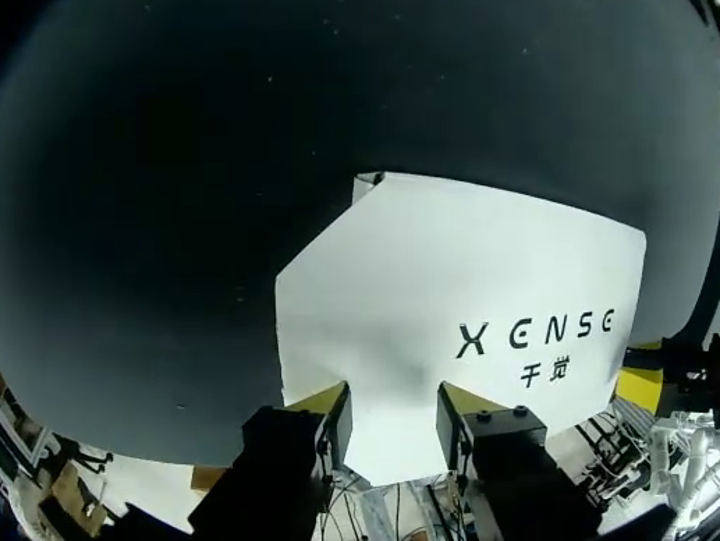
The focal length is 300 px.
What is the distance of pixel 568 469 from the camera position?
2363 millimetres

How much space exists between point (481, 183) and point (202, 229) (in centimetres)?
14.8

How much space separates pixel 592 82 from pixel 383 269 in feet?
0.672

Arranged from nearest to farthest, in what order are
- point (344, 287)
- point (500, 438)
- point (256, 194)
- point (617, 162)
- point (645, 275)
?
1. point (500, 438)
2. point (344, 287)
3. point (256, 194)
4. point (617, 162)
5. point (645, 275)

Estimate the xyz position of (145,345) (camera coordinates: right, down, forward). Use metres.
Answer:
(-0.141, 0.045, 0.148)

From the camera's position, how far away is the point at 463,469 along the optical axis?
0.067 m

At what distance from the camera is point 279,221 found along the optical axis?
0.138 meters

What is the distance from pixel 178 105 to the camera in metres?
0.107

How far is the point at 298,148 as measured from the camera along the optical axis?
0.127 metres

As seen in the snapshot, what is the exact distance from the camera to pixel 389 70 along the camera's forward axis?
0.387 ft

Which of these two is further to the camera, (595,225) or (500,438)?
(595,225)

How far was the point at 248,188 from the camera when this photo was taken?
129 mm

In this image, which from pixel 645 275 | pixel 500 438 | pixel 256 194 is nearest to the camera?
pixel 500 438

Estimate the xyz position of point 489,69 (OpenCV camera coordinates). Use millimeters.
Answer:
(67, -112, 121)

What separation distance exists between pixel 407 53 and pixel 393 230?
9.3 centimetres

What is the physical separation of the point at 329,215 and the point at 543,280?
0.378ft

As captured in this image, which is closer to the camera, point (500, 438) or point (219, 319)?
point (500, 438)

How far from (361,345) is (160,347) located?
135 mm

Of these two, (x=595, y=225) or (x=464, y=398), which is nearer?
(x=464, y=398)

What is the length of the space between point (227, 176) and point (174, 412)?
0.172 meters

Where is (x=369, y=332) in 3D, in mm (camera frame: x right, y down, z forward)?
(4, 24, 112)

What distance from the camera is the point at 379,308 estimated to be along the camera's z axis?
0.365ft

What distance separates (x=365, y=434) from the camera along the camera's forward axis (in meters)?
0.122
